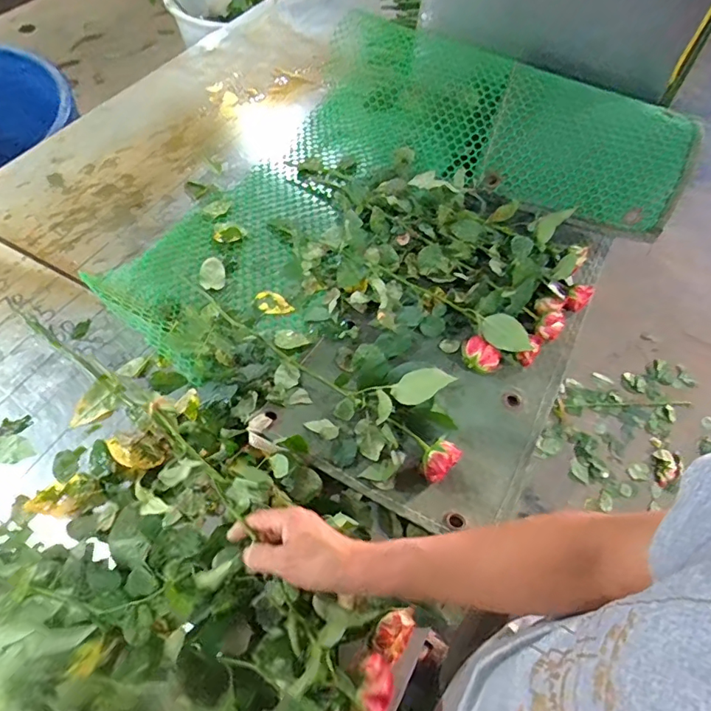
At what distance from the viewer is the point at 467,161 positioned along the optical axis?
0.893 meters

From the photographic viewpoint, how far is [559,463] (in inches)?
55.89

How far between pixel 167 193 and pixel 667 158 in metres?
0.866

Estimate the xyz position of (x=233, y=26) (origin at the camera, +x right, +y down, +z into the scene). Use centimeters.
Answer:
(-32.3, -87.1, 130.2)

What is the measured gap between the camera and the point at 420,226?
818mm

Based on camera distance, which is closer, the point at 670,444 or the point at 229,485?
the point at 229,485

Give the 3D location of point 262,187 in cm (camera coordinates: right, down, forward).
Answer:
(-17.2, -31.0, 90.9)

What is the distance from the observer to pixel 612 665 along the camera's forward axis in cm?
26.7

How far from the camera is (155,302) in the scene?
2.441 feet

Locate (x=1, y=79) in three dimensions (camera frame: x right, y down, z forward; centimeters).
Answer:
(-90.9, -71.0, 126.6)

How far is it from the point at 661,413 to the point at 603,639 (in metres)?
1.499

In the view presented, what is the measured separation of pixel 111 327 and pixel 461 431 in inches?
20.33

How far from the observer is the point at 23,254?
780 millimetres

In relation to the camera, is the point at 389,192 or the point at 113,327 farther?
the point at 389,192

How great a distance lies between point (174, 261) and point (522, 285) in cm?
54.6

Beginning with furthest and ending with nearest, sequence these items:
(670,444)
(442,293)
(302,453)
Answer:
(670,444)
(442,293)
(302,453)

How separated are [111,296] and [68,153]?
0.393 meters

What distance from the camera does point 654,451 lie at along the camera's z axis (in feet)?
4.838

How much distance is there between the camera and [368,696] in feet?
1.400

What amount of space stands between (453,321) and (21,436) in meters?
0.608

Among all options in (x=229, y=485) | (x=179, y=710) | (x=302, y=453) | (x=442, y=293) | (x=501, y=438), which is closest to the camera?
(x=179, y=710)

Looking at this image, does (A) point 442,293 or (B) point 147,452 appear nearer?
(B) point 147,452

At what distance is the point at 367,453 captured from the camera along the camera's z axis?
619 mm
